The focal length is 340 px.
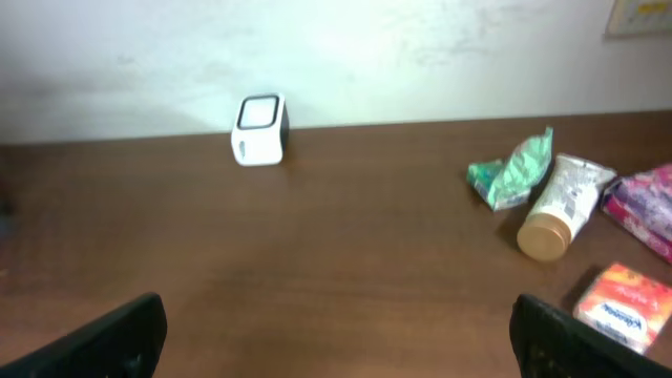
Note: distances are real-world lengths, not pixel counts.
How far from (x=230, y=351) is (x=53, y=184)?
582 mm

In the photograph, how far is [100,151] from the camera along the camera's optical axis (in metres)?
0.76

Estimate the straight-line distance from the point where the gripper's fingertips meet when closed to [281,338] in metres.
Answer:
0.29

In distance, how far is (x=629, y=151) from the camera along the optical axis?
52.6cm

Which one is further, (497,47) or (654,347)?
(497,47)

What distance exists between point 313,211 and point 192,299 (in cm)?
19.9

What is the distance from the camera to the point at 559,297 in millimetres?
349

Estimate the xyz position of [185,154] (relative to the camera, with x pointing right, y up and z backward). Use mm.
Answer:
(-305, 68, -702)

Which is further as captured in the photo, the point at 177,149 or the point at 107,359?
the point at 177,149

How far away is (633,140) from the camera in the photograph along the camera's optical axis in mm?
549

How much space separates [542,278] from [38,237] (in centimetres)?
72.3

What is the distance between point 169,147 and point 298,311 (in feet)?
1.74

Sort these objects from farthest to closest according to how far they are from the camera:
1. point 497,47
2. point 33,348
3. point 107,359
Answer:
point 497,47 > point 33,348 > point 107,359

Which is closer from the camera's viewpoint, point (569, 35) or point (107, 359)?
point (107, 359)

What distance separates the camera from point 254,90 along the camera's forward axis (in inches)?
27.35

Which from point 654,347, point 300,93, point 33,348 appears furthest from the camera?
point 300,93

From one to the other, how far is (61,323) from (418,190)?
1.620 feet

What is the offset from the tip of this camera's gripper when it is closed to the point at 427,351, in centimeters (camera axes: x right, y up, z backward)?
(9.1, -12.2, -23.0)

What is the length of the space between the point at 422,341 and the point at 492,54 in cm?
50.1

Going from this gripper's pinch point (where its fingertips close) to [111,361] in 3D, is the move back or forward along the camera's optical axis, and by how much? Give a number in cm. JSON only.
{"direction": "back", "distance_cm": 2.0}

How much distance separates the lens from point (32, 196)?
64.5 cm

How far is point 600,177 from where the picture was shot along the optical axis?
0.46m

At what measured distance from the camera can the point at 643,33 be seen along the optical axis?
21.16 inches

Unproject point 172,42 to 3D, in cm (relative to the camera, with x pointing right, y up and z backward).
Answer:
(-31.1, 28.1, -65.5)

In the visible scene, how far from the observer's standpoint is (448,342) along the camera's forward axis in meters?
0.33

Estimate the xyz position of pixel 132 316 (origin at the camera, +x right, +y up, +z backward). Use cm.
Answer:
(-4.8, -3.1, -8.1)

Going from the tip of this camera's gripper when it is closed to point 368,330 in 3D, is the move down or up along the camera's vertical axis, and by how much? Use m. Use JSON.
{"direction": "down", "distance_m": 0.111}
